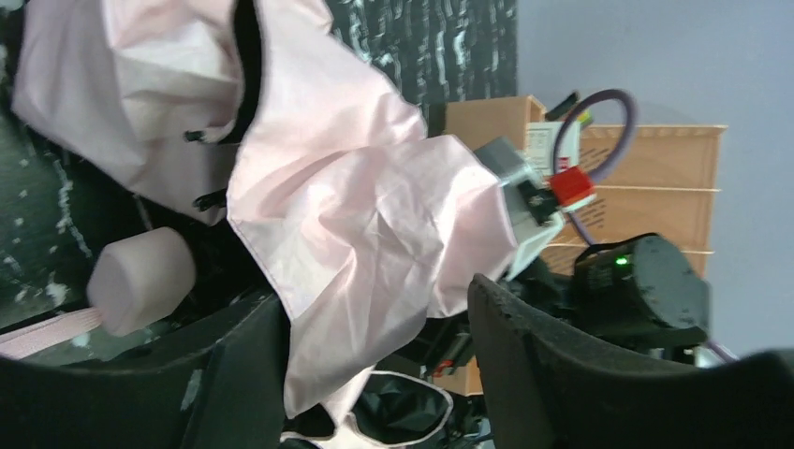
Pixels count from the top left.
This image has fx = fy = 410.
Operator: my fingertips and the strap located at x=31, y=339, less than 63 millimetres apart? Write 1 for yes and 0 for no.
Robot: 0
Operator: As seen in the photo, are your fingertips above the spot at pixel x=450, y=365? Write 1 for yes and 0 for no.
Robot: 1
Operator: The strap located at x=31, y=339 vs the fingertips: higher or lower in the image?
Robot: lower
